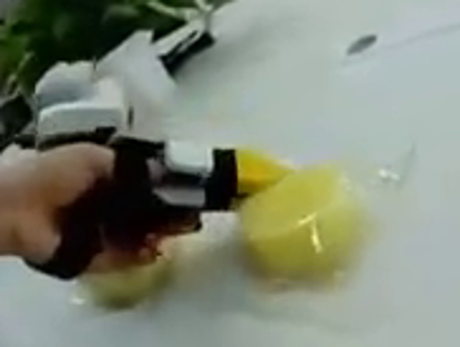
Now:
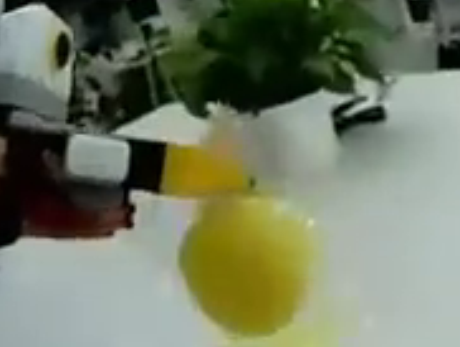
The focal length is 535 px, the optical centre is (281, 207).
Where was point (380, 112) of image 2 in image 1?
[207, 38]
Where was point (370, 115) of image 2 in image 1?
[199, 44]
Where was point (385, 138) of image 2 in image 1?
[216, 58]
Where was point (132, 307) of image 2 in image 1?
[21, 288]
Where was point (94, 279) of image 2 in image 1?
out of view
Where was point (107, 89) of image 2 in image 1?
out of view
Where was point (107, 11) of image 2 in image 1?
out of view
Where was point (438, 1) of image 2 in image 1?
out of view
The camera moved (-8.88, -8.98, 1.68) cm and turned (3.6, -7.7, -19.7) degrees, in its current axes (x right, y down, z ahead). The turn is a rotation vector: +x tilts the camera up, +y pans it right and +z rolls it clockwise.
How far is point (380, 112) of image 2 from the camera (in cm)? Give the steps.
In image 1: (207, 38)
Lens distortion: too large to triangulate
Depth by eye ≈ 102.8 cm
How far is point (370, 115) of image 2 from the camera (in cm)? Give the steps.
In image 1: (199, 44)
Lens distortion: too large to triangulate
Depth by eye ≈ 102.9 cm
